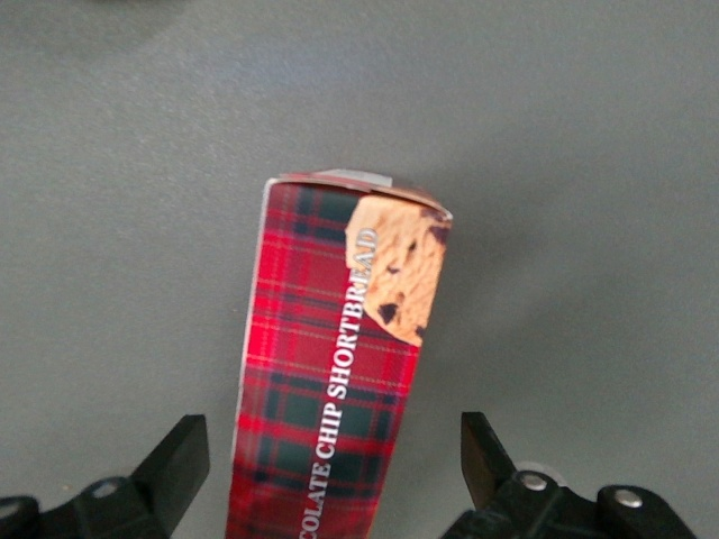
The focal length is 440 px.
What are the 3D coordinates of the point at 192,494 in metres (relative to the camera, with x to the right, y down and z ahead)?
(-0.054, 0.069, 0.136)

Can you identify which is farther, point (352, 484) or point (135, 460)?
point (135, 460)

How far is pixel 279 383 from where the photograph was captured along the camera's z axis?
0.374 feet

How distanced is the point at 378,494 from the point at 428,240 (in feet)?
0.239

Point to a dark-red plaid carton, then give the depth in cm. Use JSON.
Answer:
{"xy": [327, 382], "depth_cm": 11.3}

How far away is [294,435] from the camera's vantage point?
117 mm

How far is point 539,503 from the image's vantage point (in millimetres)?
95

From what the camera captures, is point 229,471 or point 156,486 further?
point 229,471

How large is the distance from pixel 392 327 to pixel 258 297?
0.113ft

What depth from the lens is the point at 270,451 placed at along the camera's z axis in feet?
0.386

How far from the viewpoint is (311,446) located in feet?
0.383

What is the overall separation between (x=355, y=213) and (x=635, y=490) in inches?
3.43

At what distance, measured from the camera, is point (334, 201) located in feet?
0.335

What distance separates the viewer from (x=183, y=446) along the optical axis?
0.427ft

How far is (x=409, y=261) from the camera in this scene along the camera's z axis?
4.12 inches

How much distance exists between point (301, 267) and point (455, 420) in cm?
13.0

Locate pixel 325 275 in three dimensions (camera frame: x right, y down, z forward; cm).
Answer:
(-0.9, 0.0, 10.7)
